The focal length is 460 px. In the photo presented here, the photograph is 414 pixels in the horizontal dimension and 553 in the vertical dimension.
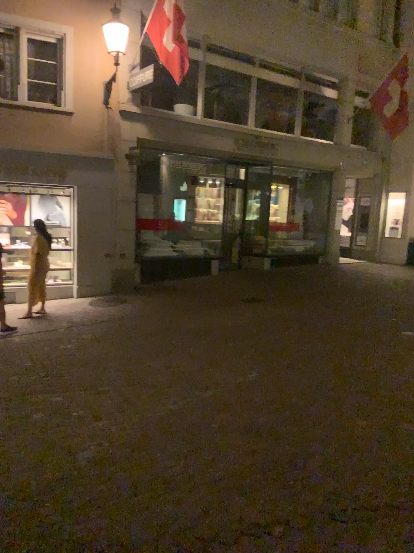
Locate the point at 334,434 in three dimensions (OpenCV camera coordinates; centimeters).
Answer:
(91, 116, 327)

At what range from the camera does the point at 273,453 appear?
9.97 feet

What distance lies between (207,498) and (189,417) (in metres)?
1.09

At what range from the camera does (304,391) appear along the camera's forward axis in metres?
4.11

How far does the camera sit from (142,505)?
2.56 meters

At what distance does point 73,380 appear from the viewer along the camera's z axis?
4.61 metres

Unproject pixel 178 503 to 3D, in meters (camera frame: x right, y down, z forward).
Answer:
(-0.15, 1.30, 2.56)

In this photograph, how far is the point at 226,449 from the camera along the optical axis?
3.12m

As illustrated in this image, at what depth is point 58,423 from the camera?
365 cm

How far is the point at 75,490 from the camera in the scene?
2.73 meters

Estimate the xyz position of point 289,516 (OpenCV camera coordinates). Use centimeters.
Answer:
(43, 128, 241)

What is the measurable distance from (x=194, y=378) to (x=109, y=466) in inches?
66.0

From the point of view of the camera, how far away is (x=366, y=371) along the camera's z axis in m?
4.50

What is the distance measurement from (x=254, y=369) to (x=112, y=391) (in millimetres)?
1456

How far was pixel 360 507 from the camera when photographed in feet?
8.03
